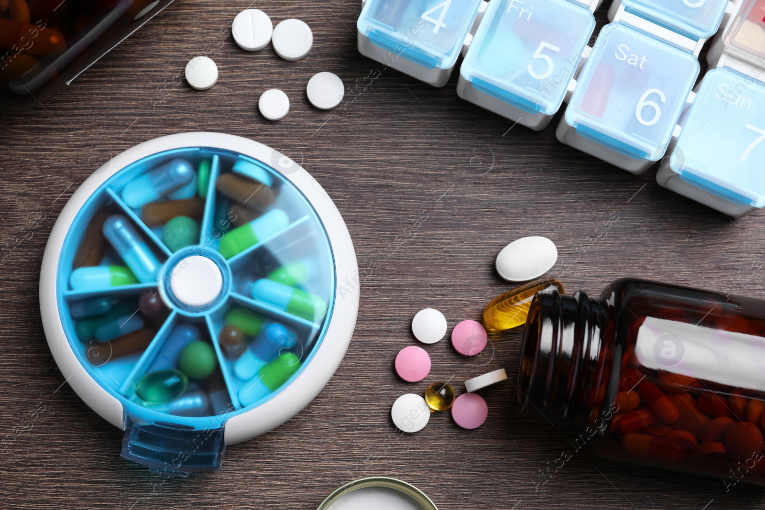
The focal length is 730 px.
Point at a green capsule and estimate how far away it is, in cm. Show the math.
Location: (252, 233)
Endpoints: (219, 251), (286, 214)
Apparent size = √((286 - 219)² + (251 - 214)²) = 77 px
Actual size ≈ 2.0 cm
Depth = focal length · actual size / apparent size = 730 · 2.0 / 77 = 19.0 cm
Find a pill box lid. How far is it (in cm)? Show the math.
Location: (633, 92)
Endpoints: (613, 148), (651, 37)
Apparent size = √((651 - 613)² + (148 - 37)²) = 117 px
Actual size ≈ 3.3 cm
Depth = focal length · actual size / apparent size = 730 · 3.3 / 117 = 20.6 cm
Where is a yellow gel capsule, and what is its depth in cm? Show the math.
Location: (516, 304)
Endpoints: (486, 323), (555, 279)
Apparent size = √((555 - 486)² + (323 - 279)²) = 82 px
Actual size ≈ 2.3 cm
Depth = focal length · actual size / apparent size = 730 · 2.3 / 82 = 20.5 cm
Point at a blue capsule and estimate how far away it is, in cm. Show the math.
Location: (158, 183)
Endpoints: (122, 200), (192, 167)
Apparent size = √((192 - 122)² + (200 - 167)²) = 77 px
Actual size ≈ 2.1 cm
Depth = focal length · actual size / apparent size = 730 · 2.1 / 77 = 19.9 cm
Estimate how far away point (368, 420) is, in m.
0.201
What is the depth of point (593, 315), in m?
0.187
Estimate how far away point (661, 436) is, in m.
0.181
